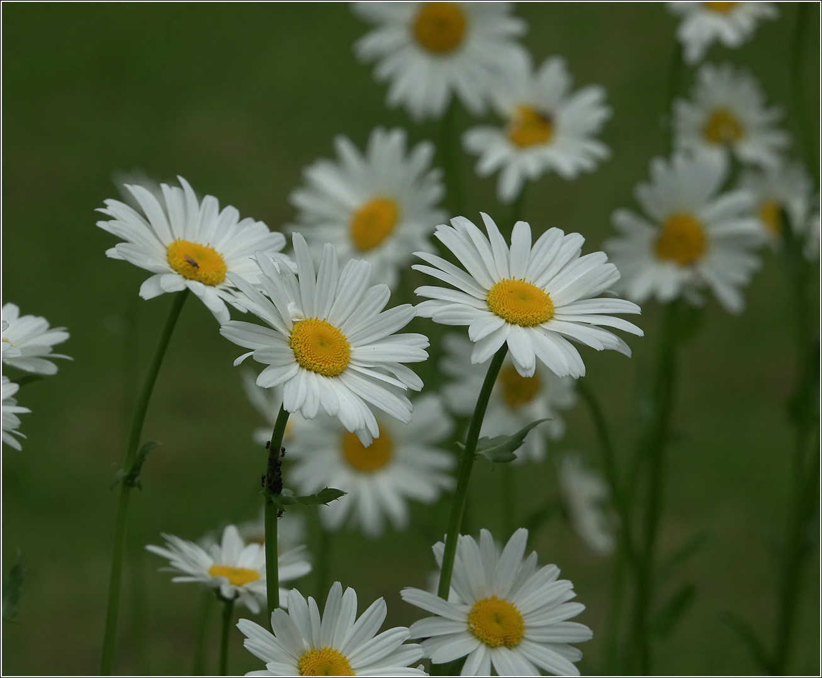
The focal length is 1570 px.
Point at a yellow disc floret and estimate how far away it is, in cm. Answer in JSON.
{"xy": [520, 302], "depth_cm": 34.8}
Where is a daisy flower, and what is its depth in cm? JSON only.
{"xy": [525, 296], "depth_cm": 35.0}
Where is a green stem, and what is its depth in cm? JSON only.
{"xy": [126, 488], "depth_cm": 35.5}
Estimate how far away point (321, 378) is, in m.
0.339
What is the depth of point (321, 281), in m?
0.351
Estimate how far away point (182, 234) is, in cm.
37.5
